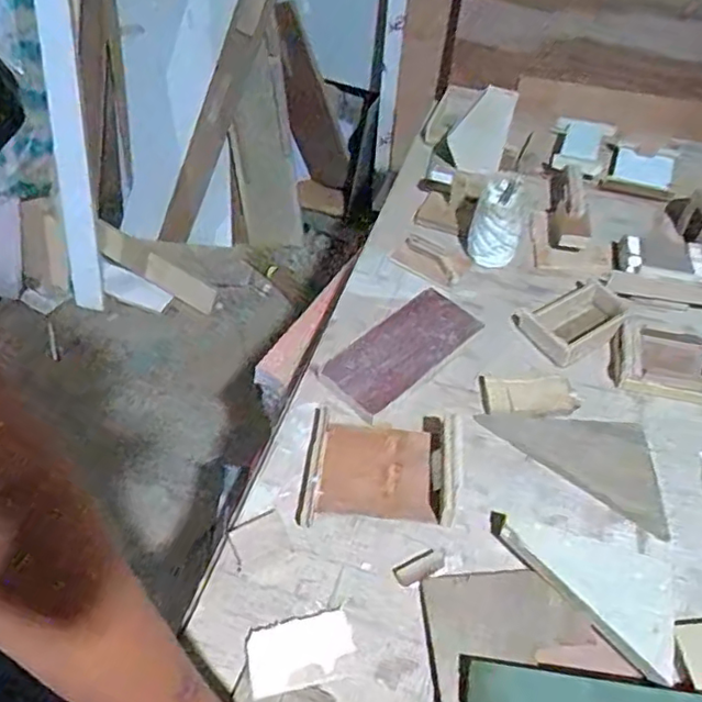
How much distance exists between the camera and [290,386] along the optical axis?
0.843 metres

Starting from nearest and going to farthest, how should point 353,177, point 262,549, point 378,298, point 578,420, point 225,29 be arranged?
point 262,549, point 578,420, point 378,298, point 225,29, point 353,177

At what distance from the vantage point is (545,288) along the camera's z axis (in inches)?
32.91

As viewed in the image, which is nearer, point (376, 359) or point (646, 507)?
point (646, 507)

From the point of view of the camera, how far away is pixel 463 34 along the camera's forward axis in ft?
5.191

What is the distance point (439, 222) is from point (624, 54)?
0.726 meters

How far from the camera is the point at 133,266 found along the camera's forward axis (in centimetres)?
188.5

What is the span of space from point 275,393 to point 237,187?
4.267 feet

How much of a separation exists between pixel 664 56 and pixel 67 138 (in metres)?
1.492

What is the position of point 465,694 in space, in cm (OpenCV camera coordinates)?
(9.3, 28.1, 52.1)

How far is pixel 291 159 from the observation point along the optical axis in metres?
2.056

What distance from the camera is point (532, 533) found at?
1.953 feet

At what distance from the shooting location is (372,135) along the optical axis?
193.5 centimetres

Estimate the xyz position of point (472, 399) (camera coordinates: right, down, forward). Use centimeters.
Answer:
(14.0, 5.6, 73.5)

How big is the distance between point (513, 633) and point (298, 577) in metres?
0.199

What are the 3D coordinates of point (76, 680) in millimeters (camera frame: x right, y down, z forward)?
(-137, 164, 318)

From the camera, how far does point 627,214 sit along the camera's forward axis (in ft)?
3.014

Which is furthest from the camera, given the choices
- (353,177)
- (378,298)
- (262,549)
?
(353,177)

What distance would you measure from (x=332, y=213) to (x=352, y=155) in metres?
0.194

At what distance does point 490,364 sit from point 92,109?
5.572ft

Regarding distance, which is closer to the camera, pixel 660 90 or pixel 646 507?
pixel 646 507

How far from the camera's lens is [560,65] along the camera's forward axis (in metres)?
1.434

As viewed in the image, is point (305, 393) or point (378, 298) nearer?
point (305, 393)
